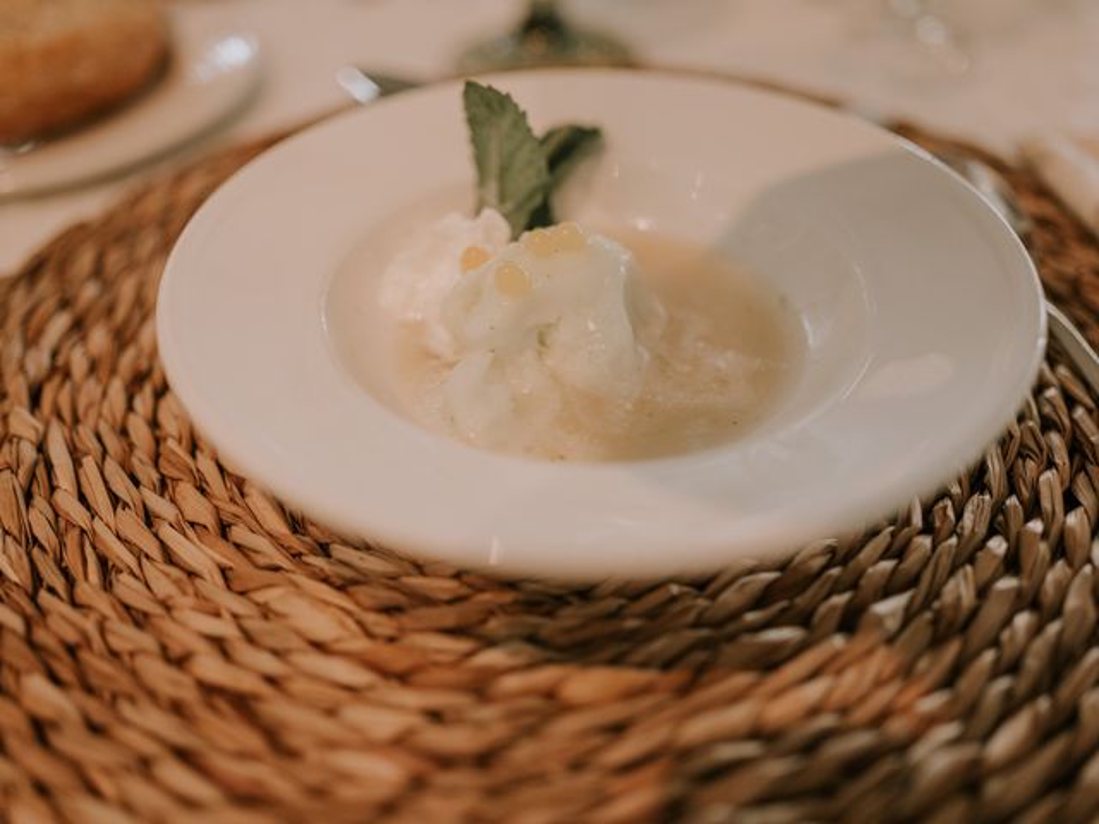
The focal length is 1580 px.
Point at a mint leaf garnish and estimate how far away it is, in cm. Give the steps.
Location: (505, 155)
Endpoints: (481, 84), (526, 227)
Apparent span = √((526 − 481)² + (227 − 84)²) = 150 px
Physical span ≈ 4.3 cm
Distance = focal length × physical span / apparent span = 1580 × 4.3 / 150 = 45.3 cm
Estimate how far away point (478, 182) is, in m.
0.461
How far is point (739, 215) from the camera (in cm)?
46.6
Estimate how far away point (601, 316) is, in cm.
41.2
